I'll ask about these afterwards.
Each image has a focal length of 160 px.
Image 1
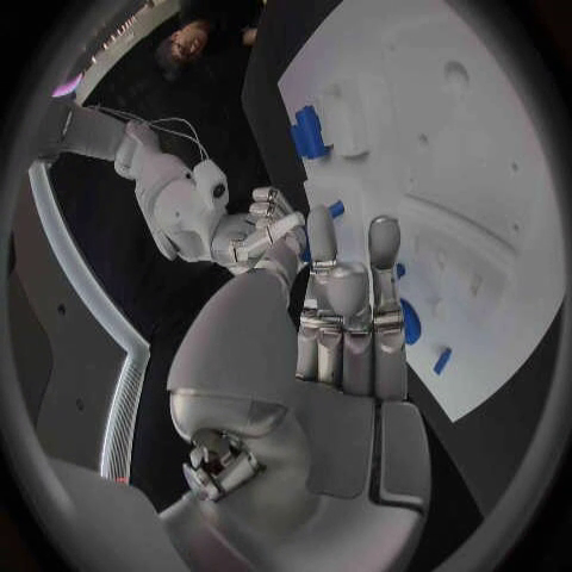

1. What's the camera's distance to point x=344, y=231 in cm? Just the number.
25.1
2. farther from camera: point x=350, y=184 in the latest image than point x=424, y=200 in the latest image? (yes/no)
Yes
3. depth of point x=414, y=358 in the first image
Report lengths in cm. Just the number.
20.3
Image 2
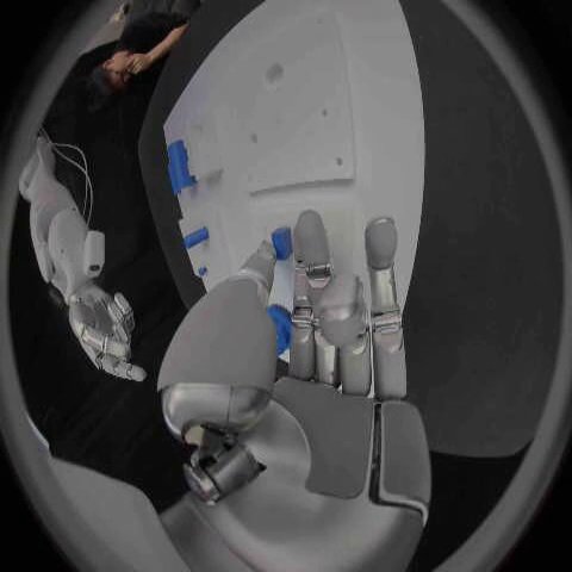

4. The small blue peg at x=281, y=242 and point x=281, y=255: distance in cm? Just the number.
1.0
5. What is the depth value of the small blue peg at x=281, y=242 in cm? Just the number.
13.8
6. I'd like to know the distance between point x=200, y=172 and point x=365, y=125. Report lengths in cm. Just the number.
18.7
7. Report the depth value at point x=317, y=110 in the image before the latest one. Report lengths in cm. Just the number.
16.2
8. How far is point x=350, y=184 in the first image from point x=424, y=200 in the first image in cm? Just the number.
11.1
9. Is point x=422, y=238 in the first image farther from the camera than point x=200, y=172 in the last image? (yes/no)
No
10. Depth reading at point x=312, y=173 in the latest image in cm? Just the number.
11.3
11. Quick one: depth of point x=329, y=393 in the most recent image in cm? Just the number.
7.6
